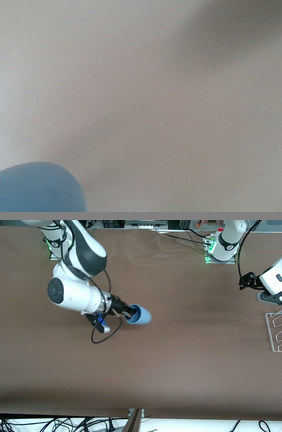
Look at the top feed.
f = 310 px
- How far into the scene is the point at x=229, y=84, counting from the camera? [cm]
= 42.8
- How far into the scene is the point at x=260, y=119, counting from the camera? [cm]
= 44.7
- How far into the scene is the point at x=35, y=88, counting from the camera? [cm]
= 51.5
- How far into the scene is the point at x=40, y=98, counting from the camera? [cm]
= 52.6
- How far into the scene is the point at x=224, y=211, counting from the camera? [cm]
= 57.9
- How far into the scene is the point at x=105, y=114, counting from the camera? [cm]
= 51.1
